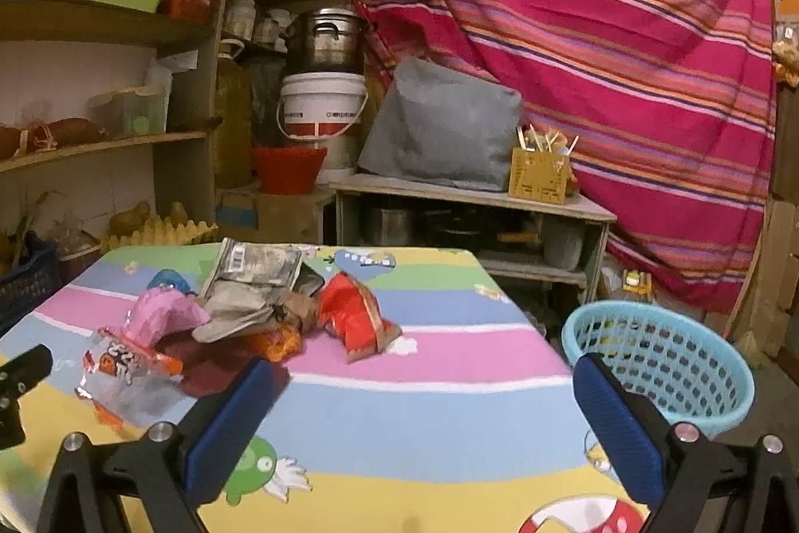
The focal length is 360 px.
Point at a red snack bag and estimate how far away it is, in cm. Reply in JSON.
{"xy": [352, 314], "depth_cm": 35.8}
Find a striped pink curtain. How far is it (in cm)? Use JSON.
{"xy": [568, 9], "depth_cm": 101.9}
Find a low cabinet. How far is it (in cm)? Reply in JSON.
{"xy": [467, 216], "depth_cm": 107.3}
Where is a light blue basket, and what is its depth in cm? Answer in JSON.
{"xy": [656, 363], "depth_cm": 42.9}
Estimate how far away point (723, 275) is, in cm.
120.1
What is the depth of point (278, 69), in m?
1.18
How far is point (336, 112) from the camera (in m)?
1.10
